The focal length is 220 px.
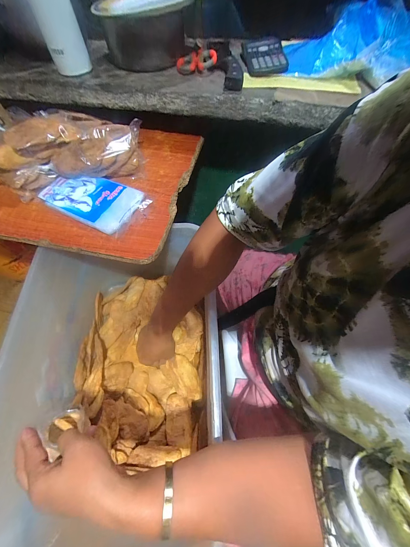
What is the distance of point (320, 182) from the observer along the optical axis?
8.16 inches

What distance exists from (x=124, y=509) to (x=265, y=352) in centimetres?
27.3

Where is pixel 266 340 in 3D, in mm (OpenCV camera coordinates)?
(111, 120, 391)

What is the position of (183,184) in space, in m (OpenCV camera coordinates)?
(-0.044, -0.183, 0.449)

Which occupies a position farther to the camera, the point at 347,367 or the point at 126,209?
the point at 126,209

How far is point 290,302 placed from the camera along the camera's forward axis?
1.009 ft

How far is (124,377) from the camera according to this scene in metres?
0.463

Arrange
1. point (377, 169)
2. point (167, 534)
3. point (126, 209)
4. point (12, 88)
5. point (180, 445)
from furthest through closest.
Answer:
point (12, 88) → point (180, 445) → point (126, 209) → point (167, 534) → point (377, 169)

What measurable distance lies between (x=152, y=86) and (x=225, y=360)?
0.626m

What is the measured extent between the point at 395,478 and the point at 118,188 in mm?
499

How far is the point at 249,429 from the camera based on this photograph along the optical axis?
0.400 meters

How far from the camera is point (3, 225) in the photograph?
1.311ft

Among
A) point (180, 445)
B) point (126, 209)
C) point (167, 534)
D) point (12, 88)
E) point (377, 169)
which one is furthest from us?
point (12, 88)

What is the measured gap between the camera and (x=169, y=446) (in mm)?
408

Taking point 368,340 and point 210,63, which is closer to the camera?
point 368,340

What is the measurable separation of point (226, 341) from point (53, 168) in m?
0.531

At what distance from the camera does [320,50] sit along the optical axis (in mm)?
402

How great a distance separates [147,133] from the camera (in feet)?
1.679

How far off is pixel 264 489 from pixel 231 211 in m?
0.304

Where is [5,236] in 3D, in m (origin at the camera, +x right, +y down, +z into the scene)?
(-0.357, -0.067, 0.387)

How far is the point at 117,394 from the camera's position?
0.474 m

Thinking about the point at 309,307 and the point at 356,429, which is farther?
the point at 309,307

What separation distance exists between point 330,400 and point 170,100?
21.80 inches
